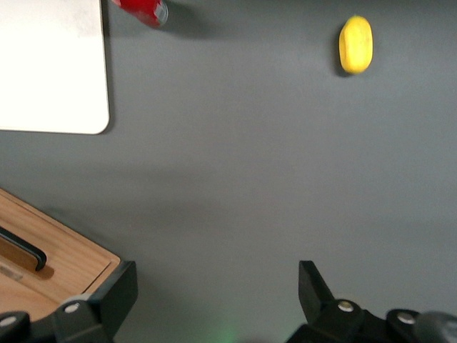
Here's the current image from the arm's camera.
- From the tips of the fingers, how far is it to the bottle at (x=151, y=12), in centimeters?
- ~41.6 cm
